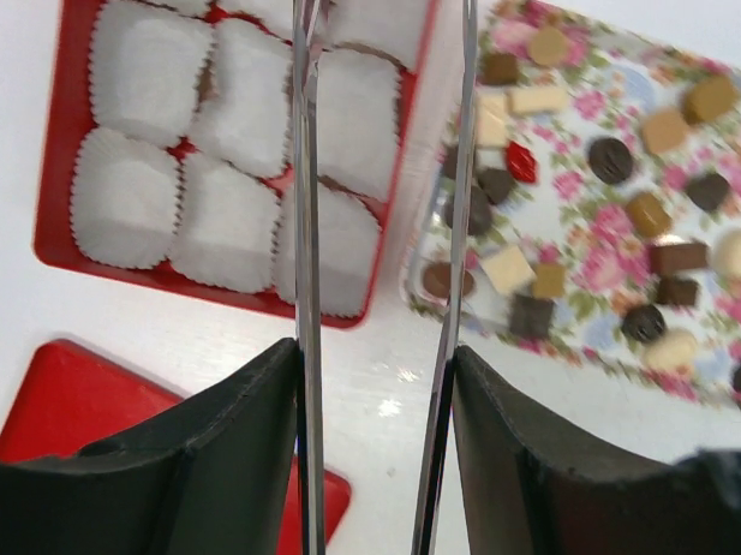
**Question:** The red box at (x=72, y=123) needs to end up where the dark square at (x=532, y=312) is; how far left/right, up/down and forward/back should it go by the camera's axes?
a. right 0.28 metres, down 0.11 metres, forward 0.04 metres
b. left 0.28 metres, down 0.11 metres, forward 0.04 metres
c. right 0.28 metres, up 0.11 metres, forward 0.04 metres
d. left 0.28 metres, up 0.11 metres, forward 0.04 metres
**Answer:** a

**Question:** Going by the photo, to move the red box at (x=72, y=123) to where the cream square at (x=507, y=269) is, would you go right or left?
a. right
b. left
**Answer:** a

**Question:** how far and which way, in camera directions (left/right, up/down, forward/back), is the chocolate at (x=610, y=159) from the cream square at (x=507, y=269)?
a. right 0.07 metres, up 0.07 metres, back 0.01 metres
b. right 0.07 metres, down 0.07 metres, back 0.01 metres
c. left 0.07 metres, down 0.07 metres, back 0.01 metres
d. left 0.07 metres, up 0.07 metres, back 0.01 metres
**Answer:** a

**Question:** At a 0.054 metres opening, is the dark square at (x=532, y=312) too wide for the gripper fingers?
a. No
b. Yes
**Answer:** a

